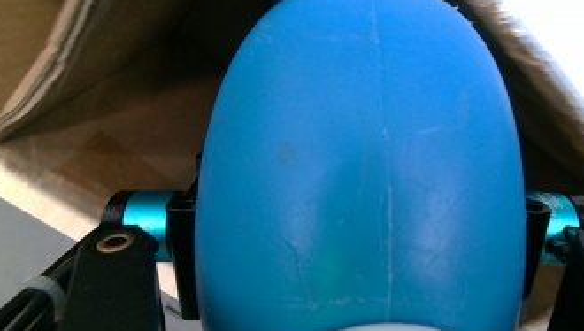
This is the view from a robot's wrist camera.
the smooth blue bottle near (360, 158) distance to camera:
0.064 m
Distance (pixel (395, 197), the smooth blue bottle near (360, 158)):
0.009 m
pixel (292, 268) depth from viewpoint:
0.064 m
